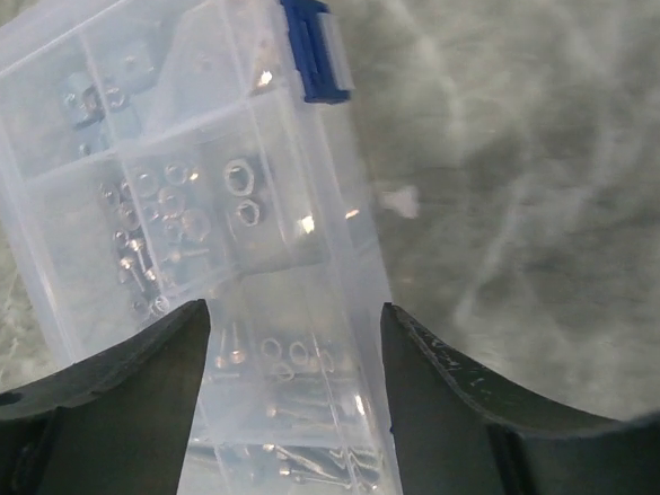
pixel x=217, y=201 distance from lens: 0.187 meters
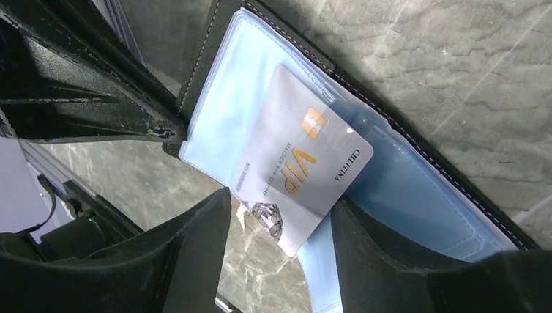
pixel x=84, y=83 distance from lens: 0.156 meters
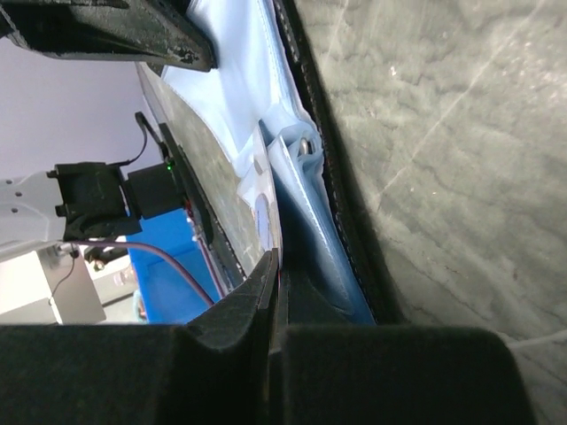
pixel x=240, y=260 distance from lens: 0.342 meters
